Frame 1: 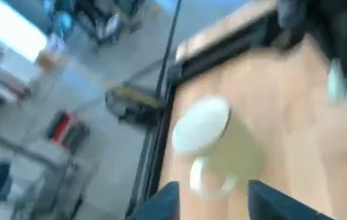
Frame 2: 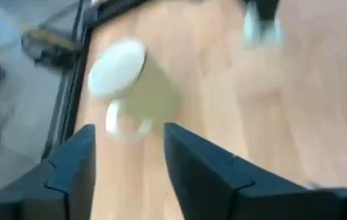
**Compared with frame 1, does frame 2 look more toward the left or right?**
right

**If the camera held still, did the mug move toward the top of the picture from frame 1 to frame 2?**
yes

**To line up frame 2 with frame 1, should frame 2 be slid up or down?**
down

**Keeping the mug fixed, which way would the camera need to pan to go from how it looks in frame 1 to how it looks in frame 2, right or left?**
right

